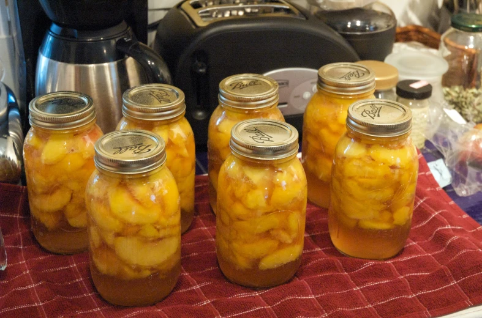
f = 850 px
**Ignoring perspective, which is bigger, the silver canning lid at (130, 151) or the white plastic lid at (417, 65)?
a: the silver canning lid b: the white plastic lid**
b: the white plastic lid

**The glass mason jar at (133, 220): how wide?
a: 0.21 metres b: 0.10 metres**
b: 0.10 metres

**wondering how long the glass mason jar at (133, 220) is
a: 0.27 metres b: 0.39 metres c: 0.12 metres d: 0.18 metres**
d: 0.18 metres

